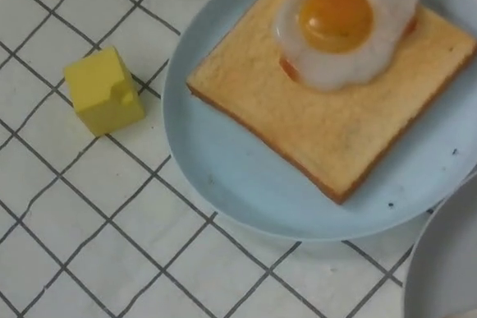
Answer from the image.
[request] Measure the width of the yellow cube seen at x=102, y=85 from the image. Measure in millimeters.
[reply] The yellow cube seen at x=102, y=85: about 39 millimeters.
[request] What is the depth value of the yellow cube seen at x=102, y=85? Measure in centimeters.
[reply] It's roughly 44.3 centimeters from the lens.
